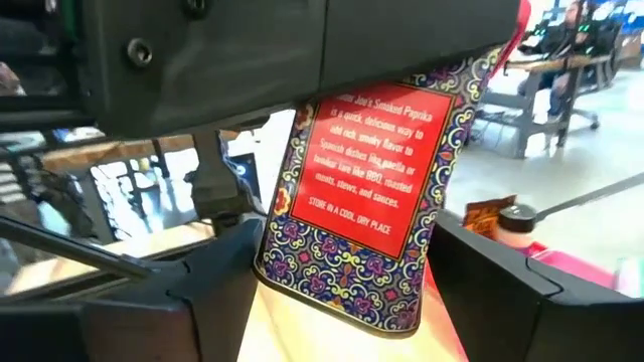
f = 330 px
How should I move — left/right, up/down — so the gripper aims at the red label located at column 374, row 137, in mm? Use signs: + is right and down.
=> [3, -38]
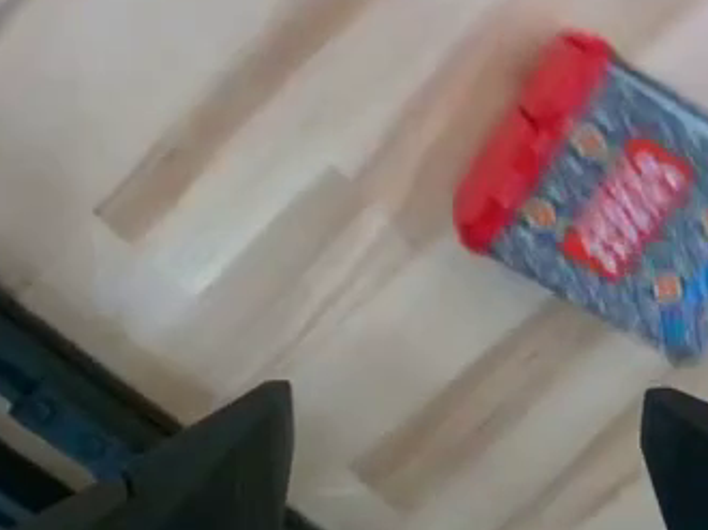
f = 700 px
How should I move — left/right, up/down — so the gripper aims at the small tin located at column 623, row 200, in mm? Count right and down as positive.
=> [48, -14]
